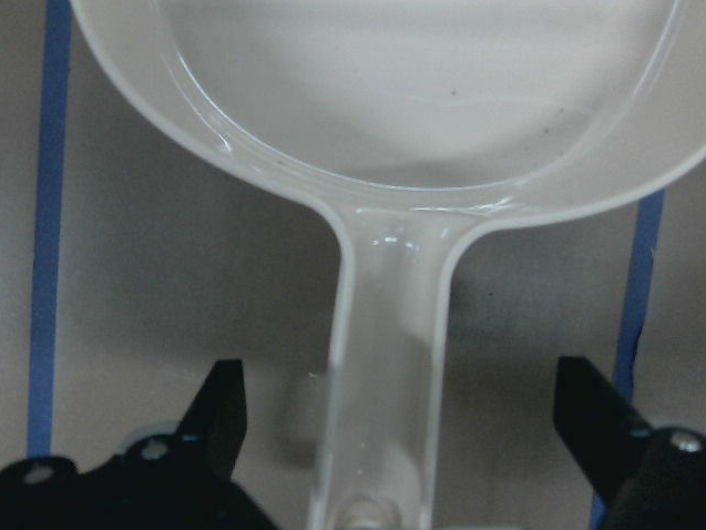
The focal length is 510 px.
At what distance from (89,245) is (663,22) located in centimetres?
23.3

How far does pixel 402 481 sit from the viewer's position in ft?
0.447

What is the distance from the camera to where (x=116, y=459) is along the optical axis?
0.314 feet

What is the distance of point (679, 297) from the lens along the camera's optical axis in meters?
0.210

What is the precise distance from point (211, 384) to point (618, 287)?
168mm

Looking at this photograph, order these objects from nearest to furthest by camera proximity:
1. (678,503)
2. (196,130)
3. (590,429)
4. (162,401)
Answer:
(678,503), (590,429), (196,130), (162,401)

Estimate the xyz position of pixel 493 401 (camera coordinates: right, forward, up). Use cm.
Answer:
(5.7, 20.5, -5.5)

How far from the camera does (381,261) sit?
138 millimetres

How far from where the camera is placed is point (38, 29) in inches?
7.92

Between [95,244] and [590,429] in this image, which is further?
[95,244]

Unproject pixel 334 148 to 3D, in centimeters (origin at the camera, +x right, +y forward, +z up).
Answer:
(-0.7, 19.4, 4.4)

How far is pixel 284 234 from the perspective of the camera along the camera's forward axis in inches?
8.03

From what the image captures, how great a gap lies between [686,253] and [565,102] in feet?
0.271

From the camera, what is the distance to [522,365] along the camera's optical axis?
20.6 cm

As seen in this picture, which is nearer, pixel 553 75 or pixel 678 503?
pixel 678 503

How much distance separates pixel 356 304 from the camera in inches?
5.43

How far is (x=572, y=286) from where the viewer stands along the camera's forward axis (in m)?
0.208

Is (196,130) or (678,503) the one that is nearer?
(678,503)

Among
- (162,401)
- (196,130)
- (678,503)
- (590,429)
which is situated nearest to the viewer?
(678,503)

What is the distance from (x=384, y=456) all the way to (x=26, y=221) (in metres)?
0.164

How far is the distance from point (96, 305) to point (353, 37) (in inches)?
5.62

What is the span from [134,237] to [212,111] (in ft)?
0.194

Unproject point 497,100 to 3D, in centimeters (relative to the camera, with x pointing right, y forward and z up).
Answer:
(5.5, 19.3, 6.2)
